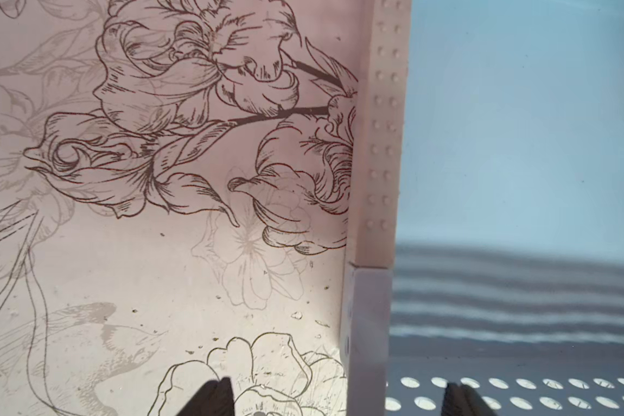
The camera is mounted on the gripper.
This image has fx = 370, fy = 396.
Q: What's the left-right and up-down distance between where the gripper is pointing and the light blue storage box located at (541,131), in centimetres? Answer in a sentence.
A: Jog 11.0 cm to the right and 2.8 cm up.
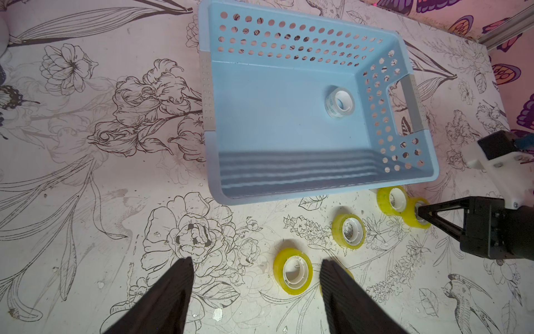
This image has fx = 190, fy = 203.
Q: What's the left-right and up-down distance between where the gripper is pointing and the storage box located at (288,43), in centimetres? Answer in a sentence.
A: Jog 4.3 cm to the right and 11.1 cm up.
